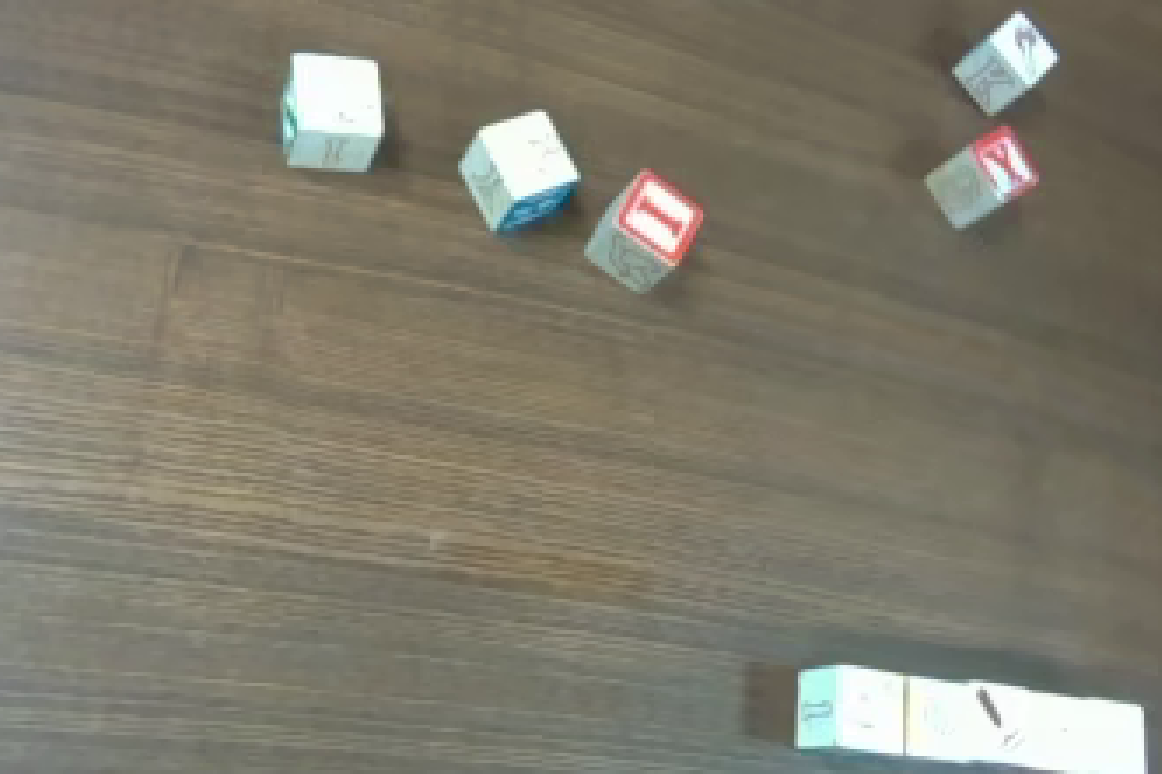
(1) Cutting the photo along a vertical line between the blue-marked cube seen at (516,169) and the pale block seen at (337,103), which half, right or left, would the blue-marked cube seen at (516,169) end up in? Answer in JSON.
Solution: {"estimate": "right"}
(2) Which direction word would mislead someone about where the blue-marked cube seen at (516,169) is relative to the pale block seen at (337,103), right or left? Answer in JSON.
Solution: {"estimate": "left"}
